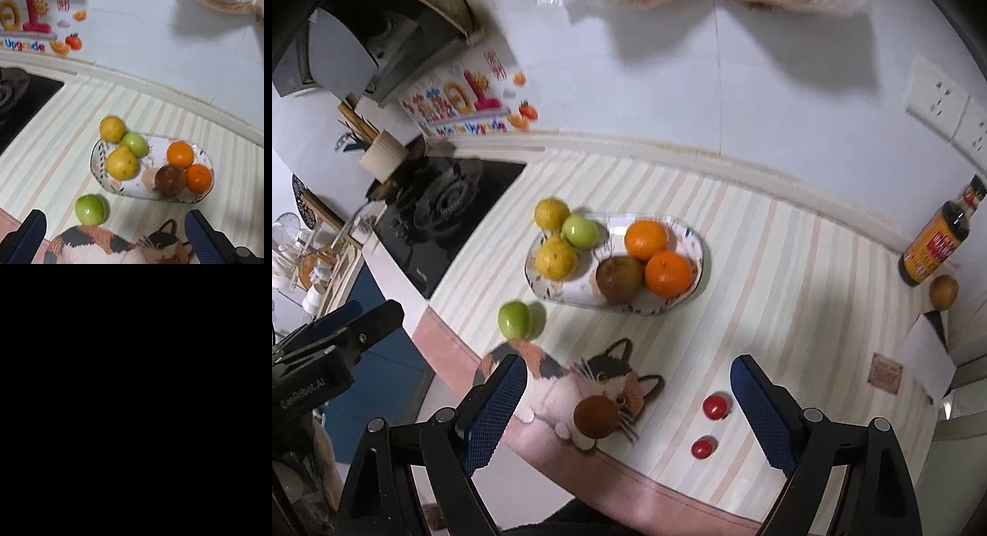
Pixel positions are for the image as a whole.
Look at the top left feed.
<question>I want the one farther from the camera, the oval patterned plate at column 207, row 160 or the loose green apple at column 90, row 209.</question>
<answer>oval patterned plate</answer>
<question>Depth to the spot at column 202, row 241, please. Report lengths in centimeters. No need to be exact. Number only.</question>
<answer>8</answer>
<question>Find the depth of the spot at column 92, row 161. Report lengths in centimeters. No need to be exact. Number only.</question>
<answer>39</answer>
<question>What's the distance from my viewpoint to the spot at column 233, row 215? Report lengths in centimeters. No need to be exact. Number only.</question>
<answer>38</answer>
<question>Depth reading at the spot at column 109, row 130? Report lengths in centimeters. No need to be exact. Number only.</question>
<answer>39</answer>
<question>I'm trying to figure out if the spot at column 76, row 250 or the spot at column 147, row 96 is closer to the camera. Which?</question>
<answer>spot at column 76, row 250</answer>
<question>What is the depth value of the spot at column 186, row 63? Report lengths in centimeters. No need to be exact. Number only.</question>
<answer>47</answer>
